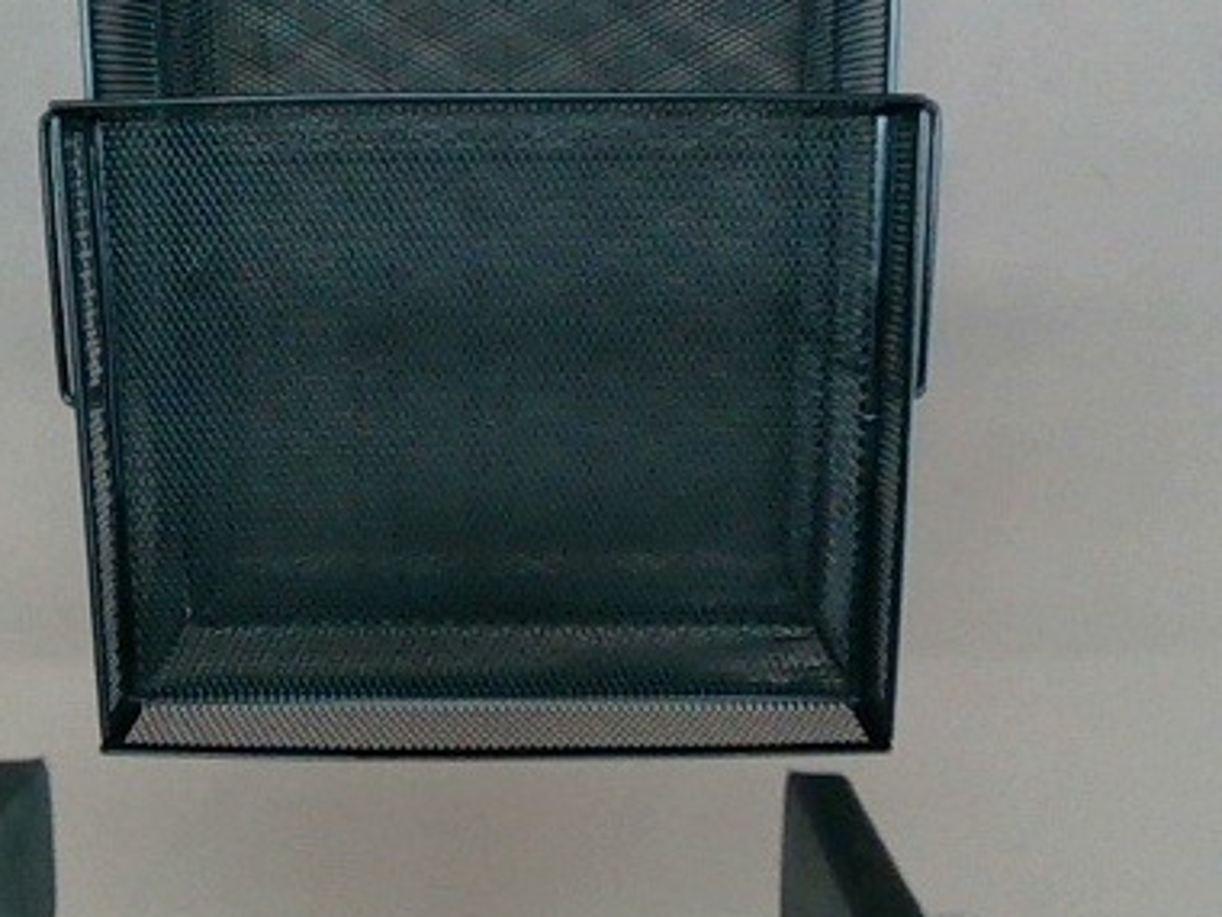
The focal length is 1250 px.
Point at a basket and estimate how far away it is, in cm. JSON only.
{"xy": [490, 178], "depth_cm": 50.2}
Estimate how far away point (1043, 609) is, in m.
0.54
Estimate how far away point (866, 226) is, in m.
0.39
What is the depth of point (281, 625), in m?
0.47
